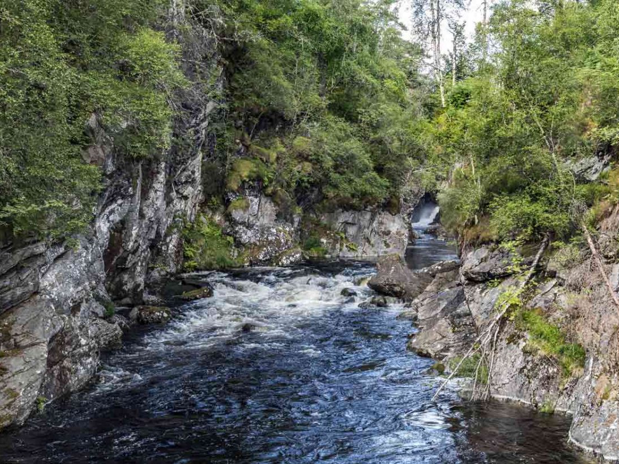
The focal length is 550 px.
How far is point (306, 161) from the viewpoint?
3867 centimetres

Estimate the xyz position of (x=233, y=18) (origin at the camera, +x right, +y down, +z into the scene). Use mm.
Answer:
(-4185, -11854, 30811)

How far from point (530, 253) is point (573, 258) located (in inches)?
88.3

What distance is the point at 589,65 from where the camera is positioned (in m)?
17.5

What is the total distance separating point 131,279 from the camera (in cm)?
2250

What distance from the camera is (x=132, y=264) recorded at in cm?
2249

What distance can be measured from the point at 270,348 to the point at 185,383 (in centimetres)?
376

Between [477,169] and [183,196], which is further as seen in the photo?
[183,196]

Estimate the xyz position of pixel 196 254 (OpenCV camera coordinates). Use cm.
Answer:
(-626, 123, 3097)

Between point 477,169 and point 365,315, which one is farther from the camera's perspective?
point 365,315

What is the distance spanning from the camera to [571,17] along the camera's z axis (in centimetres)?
1967

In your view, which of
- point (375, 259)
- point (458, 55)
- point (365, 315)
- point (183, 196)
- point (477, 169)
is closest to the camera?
point (477, 169)

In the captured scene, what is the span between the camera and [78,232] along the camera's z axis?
1429 cm

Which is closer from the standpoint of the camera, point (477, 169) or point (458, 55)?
point (477, 169)

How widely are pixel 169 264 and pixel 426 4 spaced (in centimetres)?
3905

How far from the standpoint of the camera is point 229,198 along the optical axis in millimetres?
34121

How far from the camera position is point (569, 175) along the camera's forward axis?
14.8 metres

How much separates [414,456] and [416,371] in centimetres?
499

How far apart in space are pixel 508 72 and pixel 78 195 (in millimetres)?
12552

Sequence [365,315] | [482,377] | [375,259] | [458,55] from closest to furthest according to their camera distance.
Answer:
[482,377] → [365,315] → [375,259] → [458,55]

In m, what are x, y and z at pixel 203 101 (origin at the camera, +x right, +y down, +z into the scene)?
(-5.14, -6.33, 27.05)

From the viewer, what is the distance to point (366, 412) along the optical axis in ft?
41.1

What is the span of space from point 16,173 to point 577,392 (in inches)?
482
